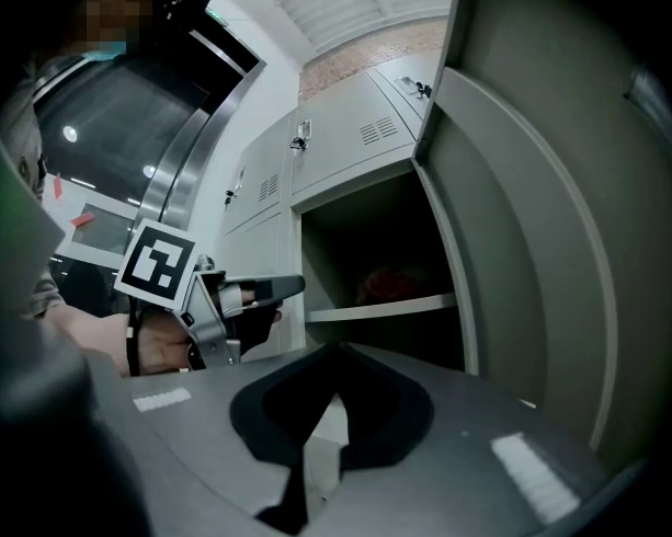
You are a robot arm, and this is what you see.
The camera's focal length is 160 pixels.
How far does the point at [205, 168] sit from the point at [275, 285]? [millimeters]
Answer:
about 619 millimeters
I'd like the distance from the camera to the point at [286, 231]. [millimeters]
Answer:
about 312 millimeters
Of the two, the point at [481, 244] and the point at [382, 132], which is closest to the camera?
Answer:
the point at [481, 244]
Length of the straight line joining the point at [286, 231] and the point at [382, 132]? [millimeters]
Answer:
about 267 millimeters
How far is the point at [275, 285] from where the picture was taken? [millimeters]
Answer:
about 166 millimeters
